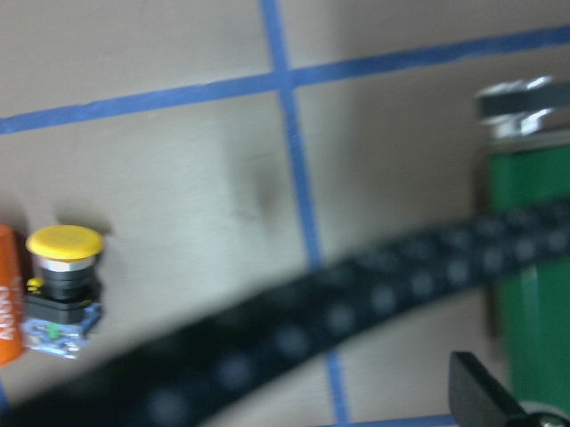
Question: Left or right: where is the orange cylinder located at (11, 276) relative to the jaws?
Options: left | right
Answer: left

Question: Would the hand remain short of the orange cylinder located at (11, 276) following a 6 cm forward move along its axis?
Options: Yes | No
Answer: Yes

